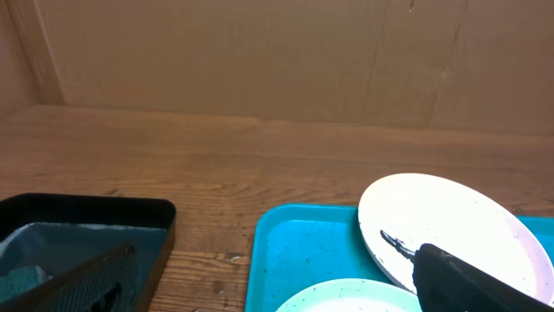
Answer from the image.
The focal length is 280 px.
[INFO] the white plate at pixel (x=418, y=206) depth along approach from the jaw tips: 8.5 in
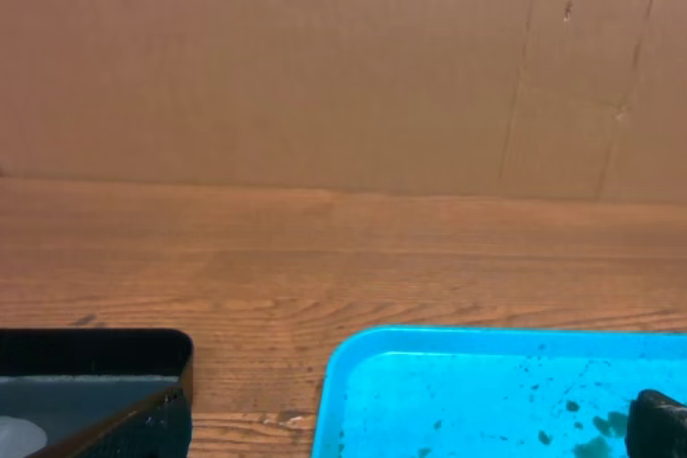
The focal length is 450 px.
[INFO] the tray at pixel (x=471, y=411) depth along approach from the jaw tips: 6.0 in
